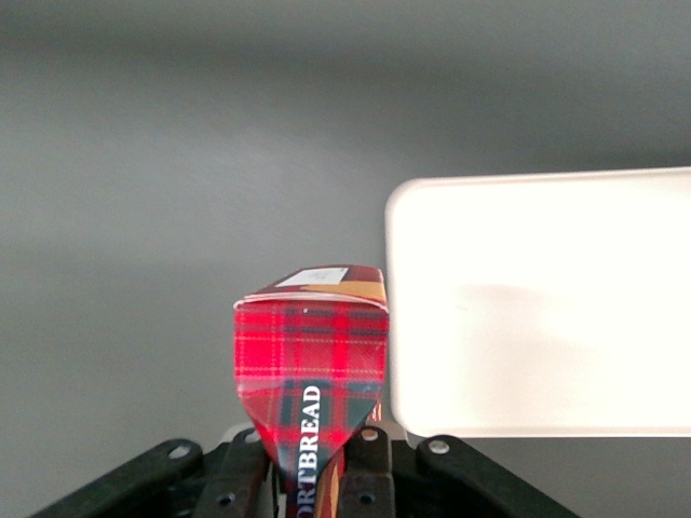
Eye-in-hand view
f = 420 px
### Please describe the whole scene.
Black gripper fingers at the bottom edge are at a red tartan package with white lettering. To its right is a large, pale rectangular object with rounded corners. Both are seen against a plain grey surface.

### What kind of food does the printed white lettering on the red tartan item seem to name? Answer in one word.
Shortbread

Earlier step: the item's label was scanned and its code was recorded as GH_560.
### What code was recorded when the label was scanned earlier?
GH_560

### Which is further off, pixel x=387, y=201 or the box at x=311, y=345?
Pixel x=387, y=201

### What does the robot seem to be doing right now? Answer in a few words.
Gripping or moving a packaged item

